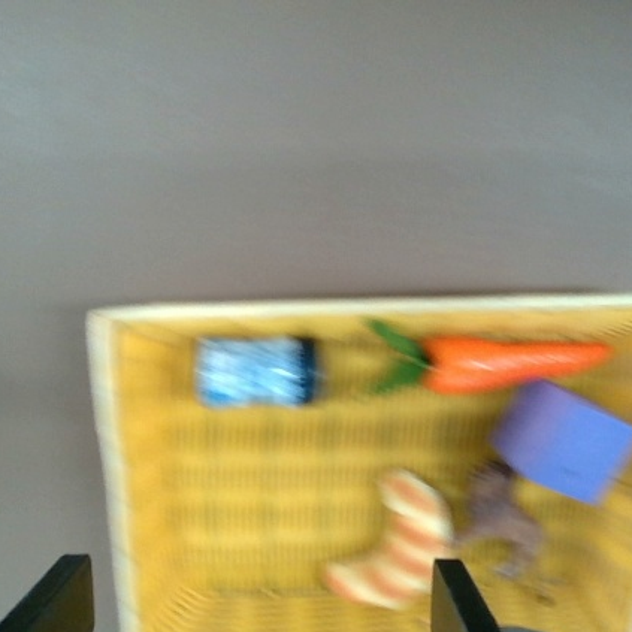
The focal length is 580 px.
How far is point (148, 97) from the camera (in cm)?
36.8
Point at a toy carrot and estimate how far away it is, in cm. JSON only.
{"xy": [514, 360], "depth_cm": 39.9}
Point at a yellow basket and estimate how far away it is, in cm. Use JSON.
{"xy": [242, 493], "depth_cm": 44.4}
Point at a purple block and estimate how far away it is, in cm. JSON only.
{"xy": [565, 438], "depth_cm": 38.5}
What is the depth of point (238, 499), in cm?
44.6
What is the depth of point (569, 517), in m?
0.471
